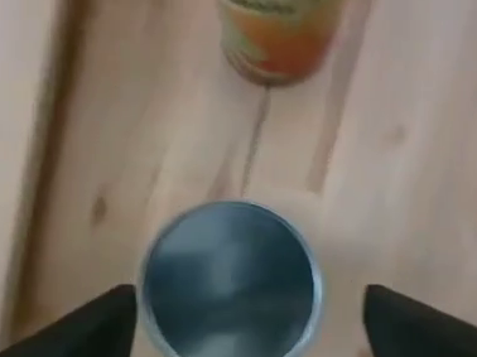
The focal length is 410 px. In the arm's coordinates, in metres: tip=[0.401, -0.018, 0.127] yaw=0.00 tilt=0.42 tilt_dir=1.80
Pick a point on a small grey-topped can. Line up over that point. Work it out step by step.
Small grey-topped can: pixel (229, 273)
Spot straight below the gripper: (253, 292)
Error right in the image ≈ -0.008 m
Error up in the image ≈ 0.006 m
Image right, in the arm's axes = (cos(yaw), sin(yaw)) = (cos(0.00), sin(0.00)) = (1.000, 0.000)
Image up, in the arm's axes = (-sin(yaw), cos(yaw)) = (0.000, 1.000)
Move = error right * image right + error up * image up = -0.008 * (1.000, 0.000) + 0.006 * (0.000, 1.000) = (-0.008, 0.006) m
Target = tip + move = (0.401, -0.018) + (-0.008, 0.006) = (0.393, -0.012) m
Distance to move = sqrt((-0.008)^2 + 0.006^2) = 0.010 m
Already lined up (within 0.02 m)? 0.010 < 0.02, so yes
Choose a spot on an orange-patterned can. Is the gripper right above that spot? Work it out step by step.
Orange-patterned can: pixel (276, 30)
Spot straight below the gripper: (253, 292)
Error right in the image ≈ 0.011 m
Error up in the image ≈ 0.103 m
Image right, in the arm's axes = (cos(yaw), sin(yaw)) = (cos(0.00), sin(0.00)) = (1.000, 0.000)
Image up, in the arm's axes = (-sin(yaw), cos(yaw)) = (0.000, 1.000)
Move = error right * image right + error up * image up = 0.011 * (1.000, 0.000) + 0.103 * (0.000, 1.000) = (0.011, 0.103) m
Target = tip + move = (0.401, -0.018) + (0.011, 0.103) = (0.412, 0.085) m
Distance to move = sqrt(0.011^2 + 0.103^2) = 0.104 m
Lined up (within 0.02 m)? 0.104 >= 0.02, so no
